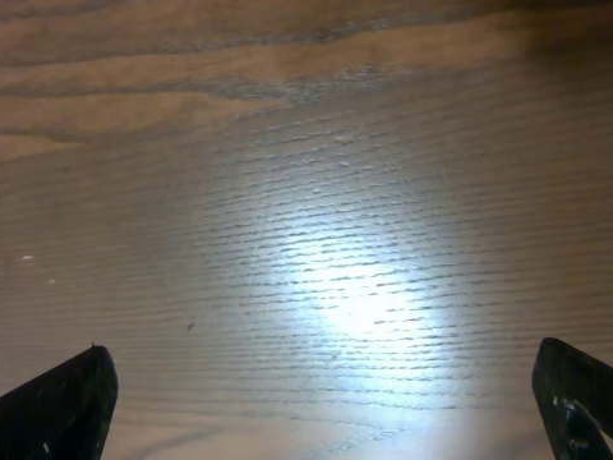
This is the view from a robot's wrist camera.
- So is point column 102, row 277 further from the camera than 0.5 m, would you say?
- no
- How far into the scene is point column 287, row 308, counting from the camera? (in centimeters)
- 20.9 cm
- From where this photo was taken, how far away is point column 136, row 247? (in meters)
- 0.211 m
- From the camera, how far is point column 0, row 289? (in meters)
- 0.240 m
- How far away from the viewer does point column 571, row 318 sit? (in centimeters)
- 18.3 cm
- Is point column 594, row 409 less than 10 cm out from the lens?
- yes
